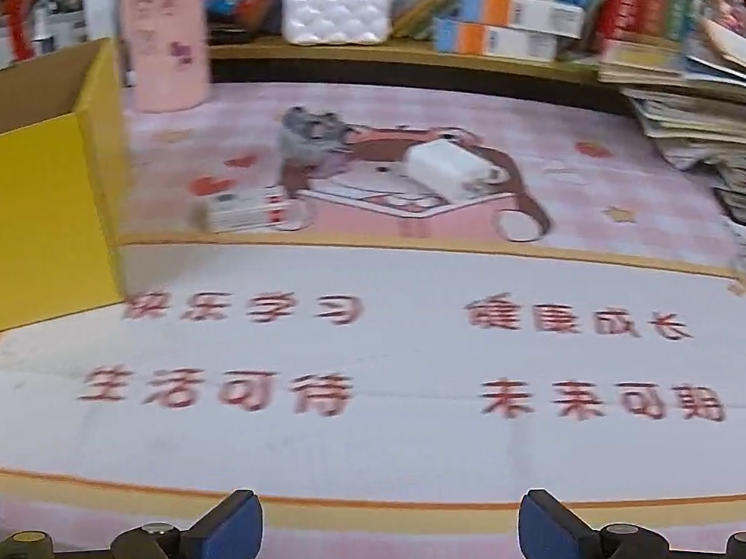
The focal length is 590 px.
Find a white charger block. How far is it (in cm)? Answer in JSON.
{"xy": [446, 165], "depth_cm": 40.6}
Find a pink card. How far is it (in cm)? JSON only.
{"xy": [163, 40], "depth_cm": 49.7}
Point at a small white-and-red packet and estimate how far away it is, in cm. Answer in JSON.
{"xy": [243, 211], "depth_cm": 36.8}
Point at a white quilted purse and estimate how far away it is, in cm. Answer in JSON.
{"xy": [337, 9], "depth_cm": 58.9}
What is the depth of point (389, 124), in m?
0.533
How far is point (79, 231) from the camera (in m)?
0.274
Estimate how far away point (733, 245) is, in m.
0.410
